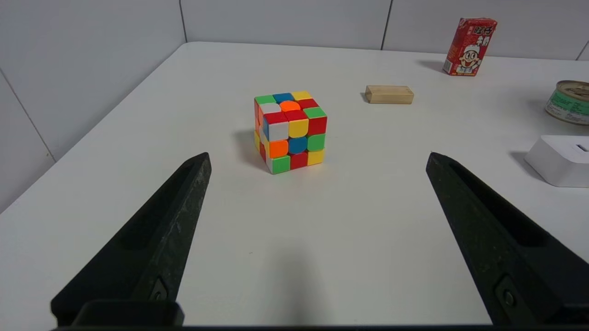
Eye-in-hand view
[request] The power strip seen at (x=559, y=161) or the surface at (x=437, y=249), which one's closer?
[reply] surface at (x=437, y=249)
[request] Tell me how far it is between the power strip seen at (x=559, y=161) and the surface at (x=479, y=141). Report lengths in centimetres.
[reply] 8.0
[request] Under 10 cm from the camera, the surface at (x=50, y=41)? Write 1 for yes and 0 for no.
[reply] 0
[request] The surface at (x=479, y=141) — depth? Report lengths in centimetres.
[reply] 34.8
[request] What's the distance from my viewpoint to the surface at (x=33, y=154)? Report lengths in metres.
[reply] 0.283
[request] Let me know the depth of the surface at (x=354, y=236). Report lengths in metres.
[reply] 0.235
